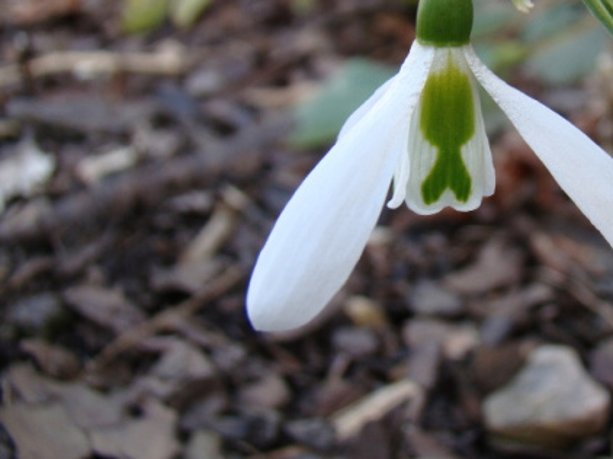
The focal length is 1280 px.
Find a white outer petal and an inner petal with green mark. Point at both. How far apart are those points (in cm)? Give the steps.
White outer petal: pixel (334, 211), depth: about 11.5 cm
Inner petal with green mark: pixel (448, 131), depth: about 12.7 cm
Difference in the image plane: about 1.2 cm
Depth difference = 12.7 - 11.5 = 1.2 cm
Distance = sqrt(difference in the image plane^2 + depth difference^2) = sqrt(1.2^2 + 1.2^2) = 1.7 cm
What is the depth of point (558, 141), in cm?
11.7
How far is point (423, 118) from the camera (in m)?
0.13
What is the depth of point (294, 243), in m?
0.11
